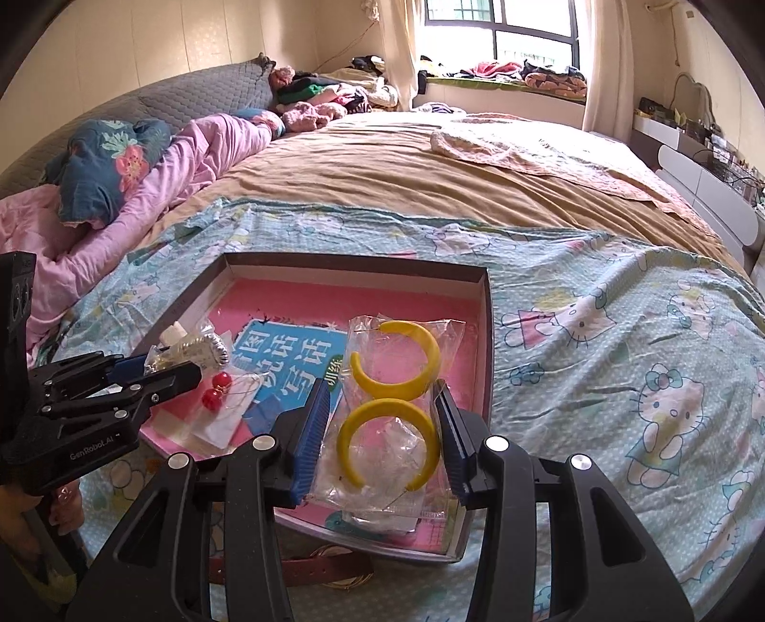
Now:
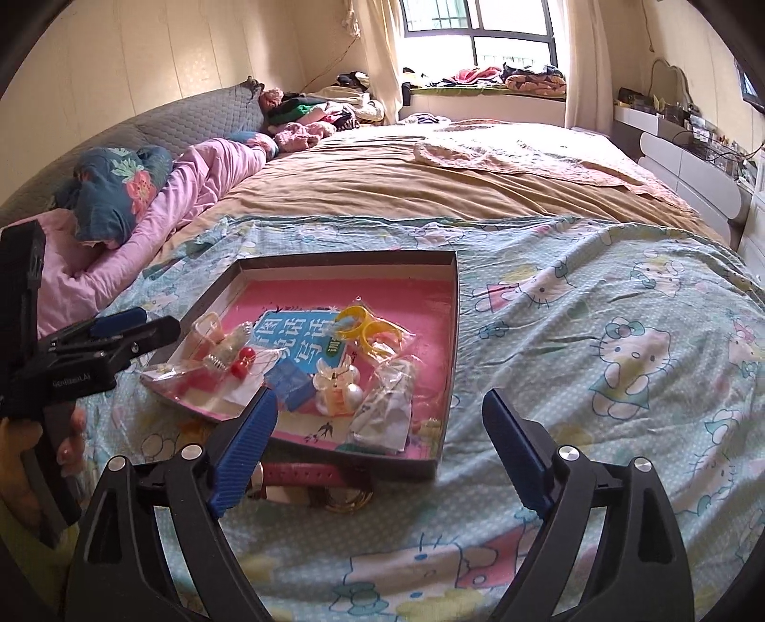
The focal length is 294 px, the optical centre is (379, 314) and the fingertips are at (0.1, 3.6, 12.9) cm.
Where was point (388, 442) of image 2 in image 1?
[397, 526]
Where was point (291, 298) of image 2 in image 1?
[283, 306]
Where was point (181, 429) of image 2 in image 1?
[148, 464]
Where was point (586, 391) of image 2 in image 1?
[623, 458]
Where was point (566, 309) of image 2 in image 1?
[608, 352]
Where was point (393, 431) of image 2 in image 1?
[403, 512]
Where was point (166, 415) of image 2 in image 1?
[133, 440]
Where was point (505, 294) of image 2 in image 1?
[540, 326]
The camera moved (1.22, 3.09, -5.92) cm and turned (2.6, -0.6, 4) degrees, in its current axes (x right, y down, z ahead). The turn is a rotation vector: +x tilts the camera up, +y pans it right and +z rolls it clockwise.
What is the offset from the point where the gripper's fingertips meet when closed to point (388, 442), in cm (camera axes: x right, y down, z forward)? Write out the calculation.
In image 1: (397, 526)
Lens distortion: too large to triangulate
Depth by eye: about 17.6 cm
Right of the camera: about 0.6 cm
Down from the camera: about 8.2 cm
From the fingertips = (right, down, depth) - fingertips = (0.6, 8.2, 17.6) - (0.1, 3.6, 12.9) = (0.5, 4.6, 4.7) cm
Would the fingertips close on that exact spot? no
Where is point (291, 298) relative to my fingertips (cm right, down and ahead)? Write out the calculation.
In image 1: (283, 306)
Lens distortion: small
Corrected for the turn = (283, 306) rotated by (-2.6, 0.6, -4) degrees = (287, 326)
Parallax in y = 326 - 298 = 28 px
Pixels from centre = 326 - 314 = 12 px
Depth = (focal length * move down - pixels from centre * move ahead) / parallax = (294 * 3.09 - 12 * (-5.92)) / 28 = (908.46 - (-71.04)) / 28 = 979.5 / 28 = 35.0 cm
Right of the camera: about -10.8 cm
Down from the camera: about -2.0 cm
From the fingertips = (right, down, depth) - fingertips = (-10.8, -2.0, 35.0) - (0.1, 3.6, 12.9) = (-10.9, -5.6, 22.1) cm
Would the fingertips close on that exact spot? no
